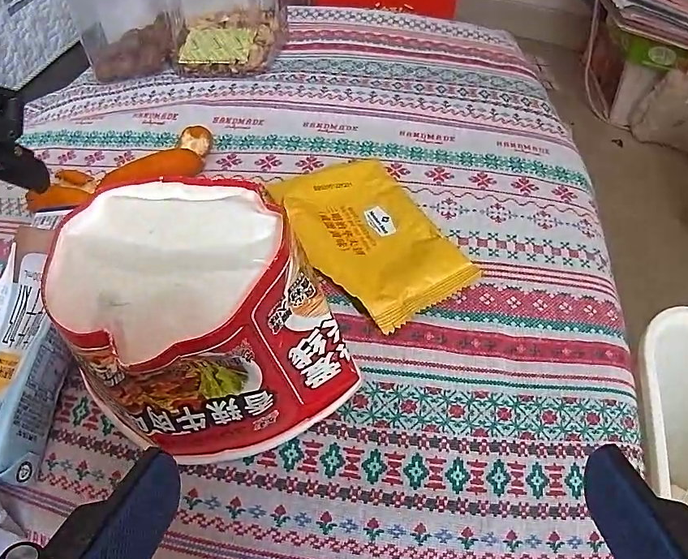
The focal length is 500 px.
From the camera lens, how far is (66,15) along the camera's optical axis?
610 mm

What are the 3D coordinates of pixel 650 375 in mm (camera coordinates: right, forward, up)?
(155, 217, -47)

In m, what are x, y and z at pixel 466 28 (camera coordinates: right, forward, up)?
(0.124, 0.470, 0.267)

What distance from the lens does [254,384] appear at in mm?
164

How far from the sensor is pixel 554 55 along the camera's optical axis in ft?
3.427

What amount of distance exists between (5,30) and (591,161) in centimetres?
93.6

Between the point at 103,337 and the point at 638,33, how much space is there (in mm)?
891

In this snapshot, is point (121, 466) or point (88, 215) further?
point (121, 466)

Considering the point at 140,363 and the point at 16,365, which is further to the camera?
the point at 16,365

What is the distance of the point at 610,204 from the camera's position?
27.59 inches

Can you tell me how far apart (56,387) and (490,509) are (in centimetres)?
19.9

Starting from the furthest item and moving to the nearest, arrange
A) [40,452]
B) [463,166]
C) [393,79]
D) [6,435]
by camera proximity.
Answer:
[393,79], [463,166], [40,452], [6,435]

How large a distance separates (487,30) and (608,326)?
0.381m

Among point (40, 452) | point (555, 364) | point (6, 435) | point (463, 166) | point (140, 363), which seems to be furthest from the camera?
point (463, 166)

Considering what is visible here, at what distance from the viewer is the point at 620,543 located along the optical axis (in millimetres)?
77

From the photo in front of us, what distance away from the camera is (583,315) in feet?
0.794

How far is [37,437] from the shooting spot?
7.38 inches

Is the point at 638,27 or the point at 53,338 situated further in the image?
the point at 638,27

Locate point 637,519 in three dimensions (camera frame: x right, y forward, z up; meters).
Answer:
(0.053, 0.072, -0.043)

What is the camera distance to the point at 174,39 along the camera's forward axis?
1.304ft

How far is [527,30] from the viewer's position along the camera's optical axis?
109.2 cm

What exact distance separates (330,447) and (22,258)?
0.175 metres

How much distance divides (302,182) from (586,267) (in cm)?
17.3
